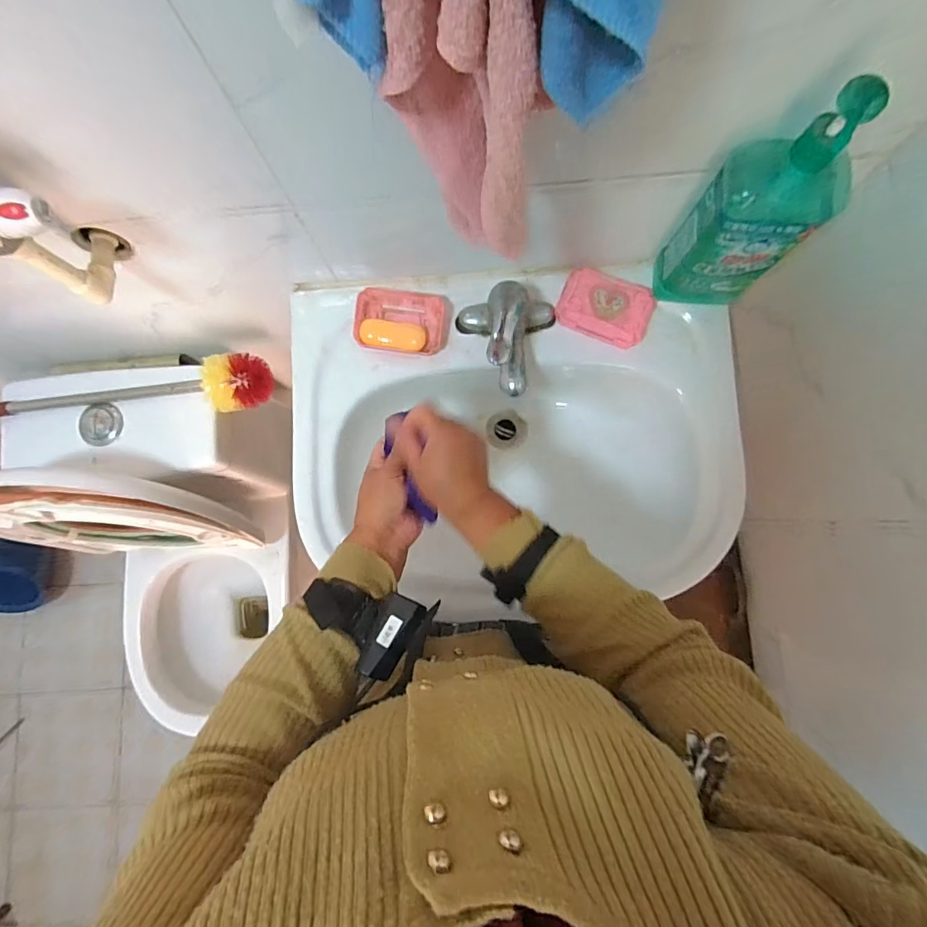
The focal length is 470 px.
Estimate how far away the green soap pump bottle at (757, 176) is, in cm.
46.2
